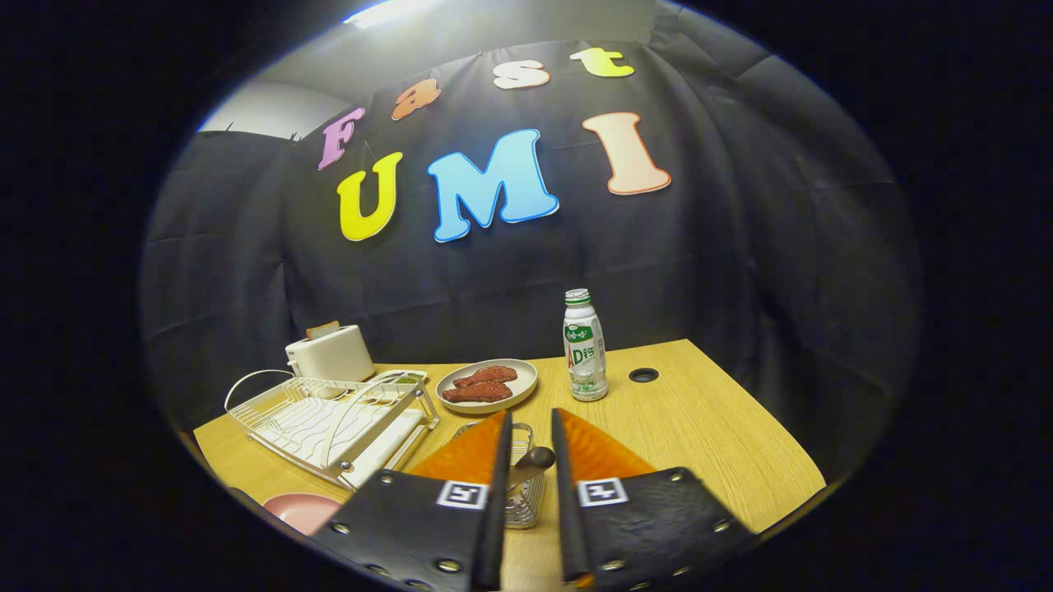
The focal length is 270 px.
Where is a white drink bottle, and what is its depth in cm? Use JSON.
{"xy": [585, 345], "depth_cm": 38.6}
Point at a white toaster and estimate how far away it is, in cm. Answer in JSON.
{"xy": [331, 352], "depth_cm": 51.7}
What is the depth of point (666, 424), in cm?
29.9
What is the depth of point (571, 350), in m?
0.40
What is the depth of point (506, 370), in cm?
55.3
